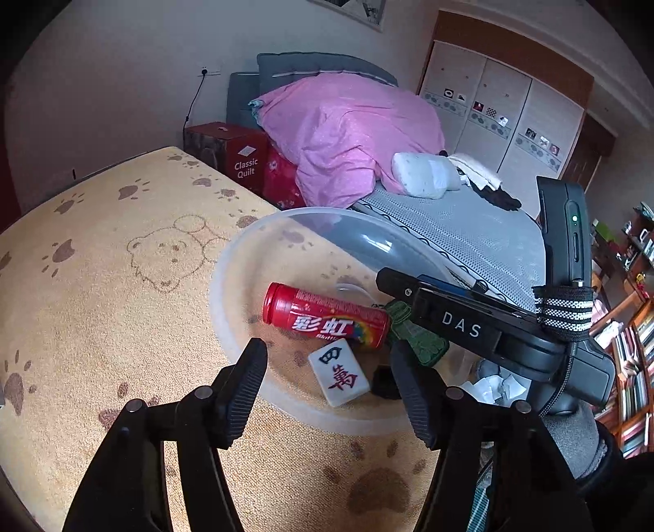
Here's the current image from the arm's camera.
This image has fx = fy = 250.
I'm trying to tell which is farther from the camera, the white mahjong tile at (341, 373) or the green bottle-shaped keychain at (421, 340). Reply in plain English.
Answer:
Of the white mahjong tile at (341, 373) and the green bottle-shaped keychain at (421, 340), the more distant from the viewpoint is the green bottle-shaped keychain.
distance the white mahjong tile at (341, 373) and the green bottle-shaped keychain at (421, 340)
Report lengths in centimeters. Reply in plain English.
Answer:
The direct distance between the white mahjong tile at (341, 373) and the green bottle-shaped keychain at (421, 340) works out to 7.4 cm.
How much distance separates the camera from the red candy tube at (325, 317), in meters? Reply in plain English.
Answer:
From the lens, the red candy tube at (325, 317) is about 0.175 m away.
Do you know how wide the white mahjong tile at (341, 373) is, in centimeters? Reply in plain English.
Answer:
From the image, the width of the white mahjong tile at (341, 373) is estimated at 3.0 cm.
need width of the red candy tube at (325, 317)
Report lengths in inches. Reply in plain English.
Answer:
The red candy tube at (325, 317) is roughly 1.2 in across.
